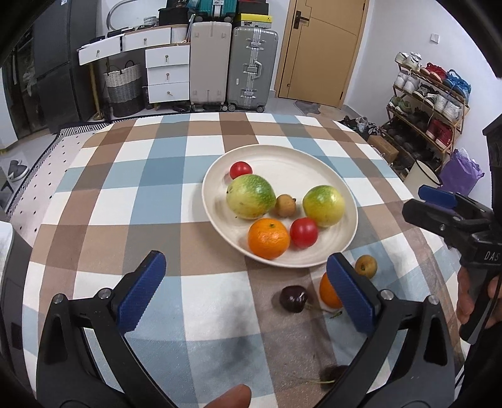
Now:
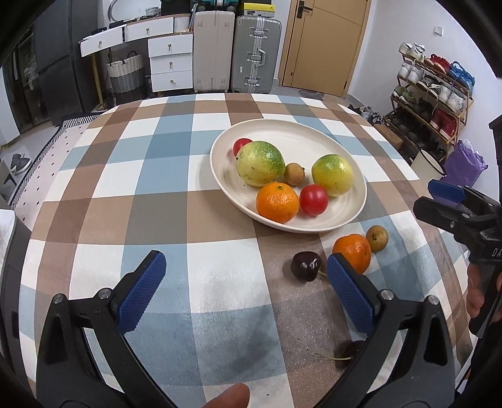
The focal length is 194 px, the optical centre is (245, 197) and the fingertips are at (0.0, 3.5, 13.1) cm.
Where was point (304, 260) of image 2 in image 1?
[292, 295]
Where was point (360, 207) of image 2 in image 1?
[351, 236]
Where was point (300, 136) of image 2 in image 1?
[293, 162]
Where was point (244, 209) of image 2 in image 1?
[235, 246]
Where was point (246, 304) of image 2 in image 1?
[237, 333]
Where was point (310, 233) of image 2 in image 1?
[299, 268]
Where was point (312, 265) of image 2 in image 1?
[299, 300]
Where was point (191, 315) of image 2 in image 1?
[186, 343]
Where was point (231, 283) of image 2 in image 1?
[223, 314]
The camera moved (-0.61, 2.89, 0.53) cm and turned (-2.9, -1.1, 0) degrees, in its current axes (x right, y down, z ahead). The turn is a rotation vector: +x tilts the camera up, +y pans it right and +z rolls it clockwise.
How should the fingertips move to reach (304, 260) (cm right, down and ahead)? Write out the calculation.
In image 1: (292, 295)
Lens distortion: too large to triangulate
Depth ≈ 17.1 cm
Right of the camera ≈ 5.6 cm
Down from the camera ≈ 6.1 cm
From the fingertips = (right, down, depth) − fingertips = (5.6, 6.1, 17.1) − (0.0, 3.5, 13.1) = (5.6, 2.6, 4.0) cm
Between the fingers? no
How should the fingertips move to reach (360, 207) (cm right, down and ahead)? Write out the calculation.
In image 1: (351, 236)
Lens distortion: too large to triangulate
Depth ≈ 21.1 cm
Right of the camera ≈ 14.4 cm
Down from the camera ≈ 1.3 cm
From the fingertips = (right, down, depth) − fingertips = (14.4, 1.3, 21.1) − (0.0, 3.5, 13.1) = (14.4, -2.2, 8.0) cm
Between the fingers? no
